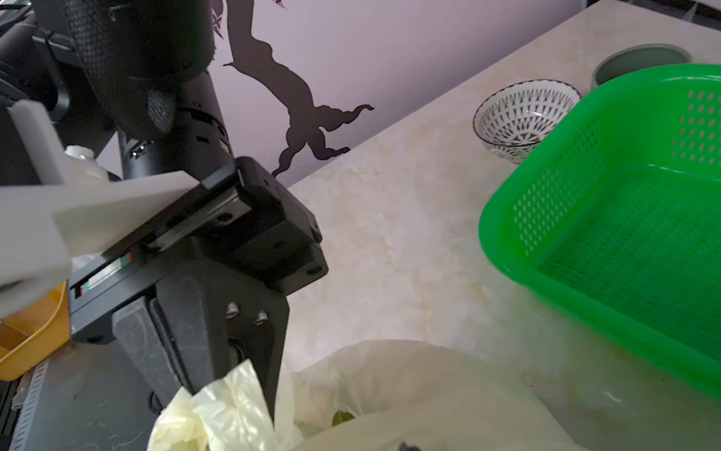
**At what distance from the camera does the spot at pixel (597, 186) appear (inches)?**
19.2

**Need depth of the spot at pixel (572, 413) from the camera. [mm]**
367

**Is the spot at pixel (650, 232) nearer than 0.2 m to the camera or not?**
No.

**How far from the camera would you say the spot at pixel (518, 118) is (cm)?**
57.7

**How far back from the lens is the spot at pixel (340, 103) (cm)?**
72.2

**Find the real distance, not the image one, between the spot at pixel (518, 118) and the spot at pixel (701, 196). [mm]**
207

